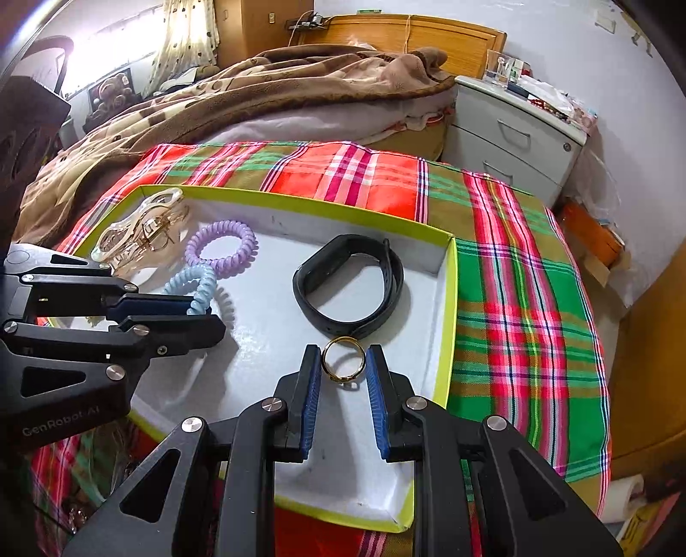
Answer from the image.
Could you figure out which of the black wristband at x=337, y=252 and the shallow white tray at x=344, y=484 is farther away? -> black wristband
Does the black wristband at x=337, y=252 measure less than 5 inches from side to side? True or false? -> true
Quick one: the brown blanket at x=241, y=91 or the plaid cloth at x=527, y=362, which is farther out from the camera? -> brown blanket
